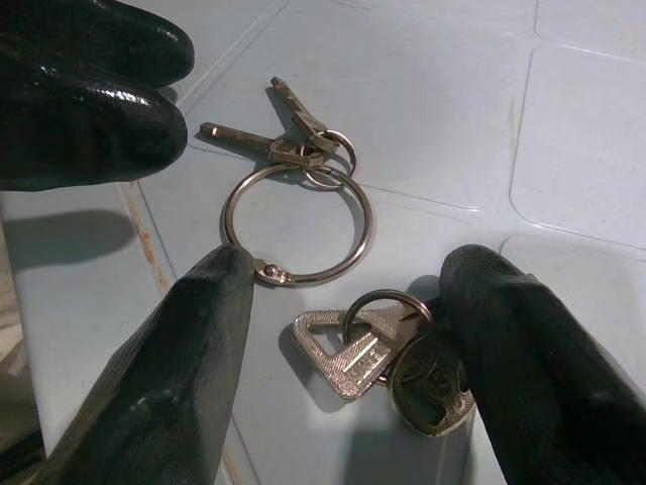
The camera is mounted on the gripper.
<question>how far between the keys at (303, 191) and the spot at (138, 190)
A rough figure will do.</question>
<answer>Around 5 centimetres.</answer>
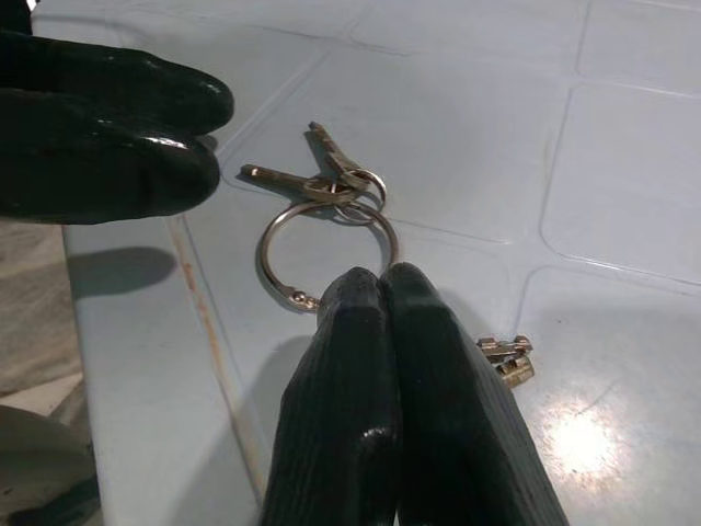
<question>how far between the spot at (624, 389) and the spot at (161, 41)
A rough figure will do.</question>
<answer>Around 23 centimetres.</answer>
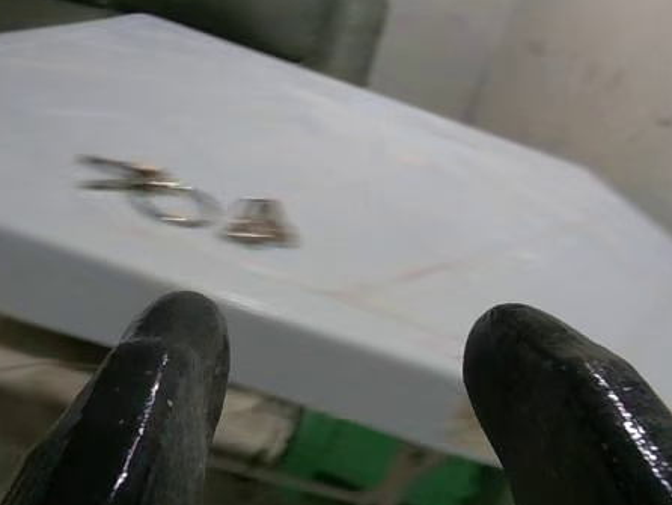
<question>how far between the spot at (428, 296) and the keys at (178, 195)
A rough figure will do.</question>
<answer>Around 15 centimetres.</answer>
